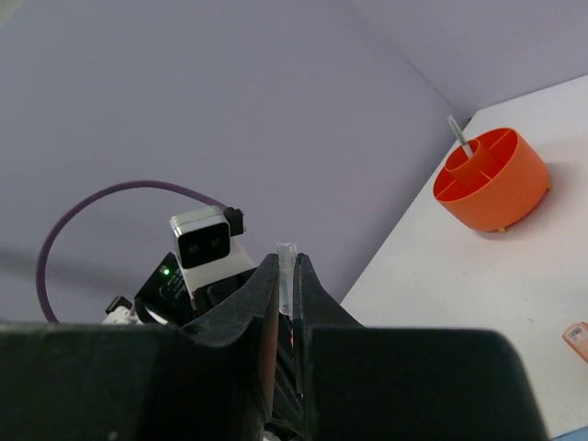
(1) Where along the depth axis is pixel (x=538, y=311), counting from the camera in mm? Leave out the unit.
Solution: 412
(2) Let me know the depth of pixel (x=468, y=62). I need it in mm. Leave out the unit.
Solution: 774
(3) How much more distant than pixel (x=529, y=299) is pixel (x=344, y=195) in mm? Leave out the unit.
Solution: 429
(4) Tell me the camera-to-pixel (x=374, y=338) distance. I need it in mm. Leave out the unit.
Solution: 34
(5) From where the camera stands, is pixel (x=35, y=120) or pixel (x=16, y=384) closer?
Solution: pixel (x=16, y=384)
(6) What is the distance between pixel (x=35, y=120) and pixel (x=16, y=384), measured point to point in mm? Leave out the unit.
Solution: 836
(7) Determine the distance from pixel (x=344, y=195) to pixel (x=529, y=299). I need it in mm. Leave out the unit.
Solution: 487
